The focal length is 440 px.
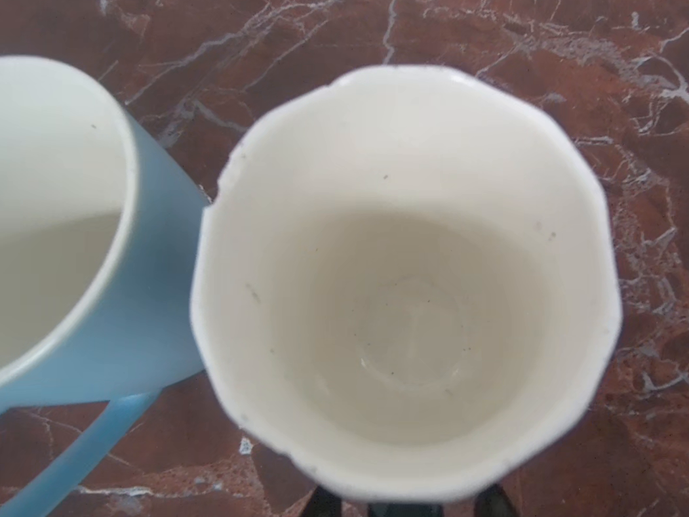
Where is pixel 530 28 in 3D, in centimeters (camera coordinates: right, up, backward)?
(10.1, 11.7, -22.7)

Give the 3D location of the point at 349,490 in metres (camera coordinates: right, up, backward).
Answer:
(0.001, -0.037, -0.077)

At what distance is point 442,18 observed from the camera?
0.781ft

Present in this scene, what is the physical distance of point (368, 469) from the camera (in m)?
0.08

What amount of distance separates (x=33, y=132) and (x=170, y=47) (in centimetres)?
13.9

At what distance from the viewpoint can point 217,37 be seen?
0.26 m

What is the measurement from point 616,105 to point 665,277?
0.08 m

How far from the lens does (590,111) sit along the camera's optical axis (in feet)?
0.68

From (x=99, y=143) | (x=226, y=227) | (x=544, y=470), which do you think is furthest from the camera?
(x=544, y=470)

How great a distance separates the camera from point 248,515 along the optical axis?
18.6cm

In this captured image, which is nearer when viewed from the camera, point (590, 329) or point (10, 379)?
point (590, 329)

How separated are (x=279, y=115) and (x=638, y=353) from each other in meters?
0.17

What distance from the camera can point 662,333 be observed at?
0.17m

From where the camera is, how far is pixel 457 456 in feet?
0.26

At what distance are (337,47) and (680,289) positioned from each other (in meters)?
0.20

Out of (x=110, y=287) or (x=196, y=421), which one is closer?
(x=110, y=287)

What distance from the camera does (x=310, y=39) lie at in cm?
24.8

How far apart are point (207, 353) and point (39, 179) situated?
10.8 cm

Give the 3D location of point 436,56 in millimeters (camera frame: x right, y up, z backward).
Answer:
(50, 101, -232)

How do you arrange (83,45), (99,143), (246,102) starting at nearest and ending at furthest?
(99,143), (246,102), (83,45)

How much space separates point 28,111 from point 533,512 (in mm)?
211

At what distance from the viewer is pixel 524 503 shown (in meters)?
0.17

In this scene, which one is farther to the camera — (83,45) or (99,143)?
(83,45)
